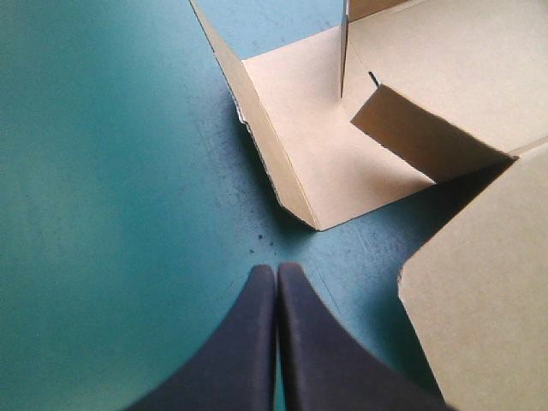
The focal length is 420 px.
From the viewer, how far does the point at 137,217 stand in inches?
13.76

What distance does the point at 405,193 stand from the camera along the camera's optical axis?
0.343 m

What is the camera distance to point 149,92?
0.395 m

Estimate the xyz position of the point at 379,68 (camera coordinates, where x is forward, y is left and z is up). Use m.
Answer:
(0.388, -0.100, 0.106)

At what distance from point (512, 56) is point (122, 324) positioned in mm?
400

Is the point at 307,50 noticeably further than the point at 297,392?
Yes

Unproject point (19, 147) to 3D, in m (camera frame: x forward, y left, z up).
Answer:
(0.381, 0.224, 0.033)

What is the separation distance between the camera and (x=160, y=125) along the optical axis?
0.381m

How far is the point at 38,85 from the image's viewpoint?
0.406 m

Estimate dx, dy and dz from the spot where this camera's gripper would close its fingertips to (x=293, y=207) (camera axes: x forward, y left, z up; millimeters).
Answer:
(169, -14, 16)

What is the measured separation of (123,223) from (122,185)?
35 mm

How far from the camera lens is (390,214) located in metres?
0.338

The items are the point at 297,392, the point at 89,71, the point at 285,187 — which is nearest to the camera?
the point at 297,392

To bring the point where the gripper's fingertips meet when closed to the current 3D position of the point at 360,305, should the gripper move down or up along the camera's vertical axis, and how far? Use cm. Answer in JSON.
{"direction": "down", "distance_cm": 5.8}

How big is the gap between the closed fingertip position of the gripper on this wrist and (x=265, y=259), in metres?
0.212

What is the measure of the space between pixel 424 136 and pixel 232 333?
22.4 cm

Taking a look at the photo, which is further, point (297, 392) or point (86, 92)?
point (86, 92)

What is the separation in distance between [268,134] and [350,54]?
0.128 m

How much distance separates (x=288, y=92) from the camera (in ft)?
1.264

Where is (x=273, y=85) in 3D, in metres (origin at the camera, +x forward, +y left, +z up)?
(0.389, -0.003, 0.091)

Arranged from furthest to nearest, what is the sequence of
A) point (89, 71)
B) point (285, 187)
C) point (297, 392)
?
1. point (89, 71)
2. point (285, 187)
3. point (297, 392)

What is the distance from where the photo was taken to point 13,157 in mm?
378

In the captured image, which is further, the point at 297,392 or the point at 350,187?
the point at 350,187

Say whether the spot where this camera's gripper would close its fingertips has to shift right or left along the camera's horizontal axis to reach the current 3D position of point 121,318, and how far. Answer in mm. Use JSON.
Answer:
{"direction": "left", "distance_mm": 114}

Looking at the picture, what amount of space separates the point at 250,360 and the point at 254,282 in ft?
0.105

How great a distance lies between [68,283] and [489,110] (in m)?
0.373

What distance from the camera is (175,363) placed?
30.6 centimetres
